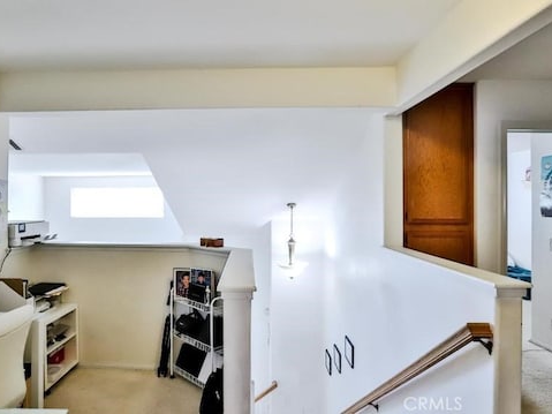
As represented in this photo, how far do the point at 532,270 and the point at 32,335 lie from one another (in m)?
4.19

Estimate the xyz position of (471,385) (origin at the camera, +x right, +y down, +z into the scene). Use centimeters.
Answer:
(87, 80, 163)

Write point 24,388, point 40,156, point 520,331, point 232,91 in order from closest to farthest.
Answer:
1. point 520,331
2. point 24,388
3. point 232,91
4. point 40,156

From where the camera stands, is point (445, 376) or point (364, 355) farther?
point (364, 355)

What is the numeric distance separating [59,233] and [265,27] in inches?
274

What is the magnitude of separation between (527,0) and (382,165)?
4.84ft

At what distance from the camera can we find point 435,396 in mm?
1938

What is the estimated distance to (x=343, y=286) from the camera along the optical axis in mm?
3833

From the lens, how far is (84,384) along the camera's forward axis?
2.90m

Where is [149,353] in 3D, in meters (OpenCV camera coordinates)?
(-1.25, 1.44, 3.25)

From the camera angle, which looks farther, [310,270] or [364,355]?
[310,270]

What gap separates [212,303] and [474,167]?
2383 mm

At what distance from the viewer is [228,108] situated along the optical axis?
8.01 ft

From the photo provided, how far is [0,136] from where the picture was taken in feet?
7.88

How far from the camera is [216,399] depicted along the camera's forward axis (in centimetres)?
240

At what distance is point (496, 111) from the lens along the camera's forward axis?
2821 millimetres

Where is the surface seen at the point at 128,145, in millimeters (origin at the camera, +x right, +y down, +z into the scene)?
(-1412, -583, 3139)

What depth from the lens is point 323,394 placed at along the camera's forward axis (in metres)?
4.56

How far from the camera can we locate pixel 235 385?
5.75 feet

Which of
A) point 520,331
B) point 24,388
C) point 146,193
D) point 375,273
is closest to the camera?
point 520,331

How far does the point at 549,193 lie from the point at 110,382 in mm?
4183

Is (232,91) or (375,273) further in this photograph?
(375,273)

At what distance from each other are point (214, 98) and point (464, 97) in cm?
197
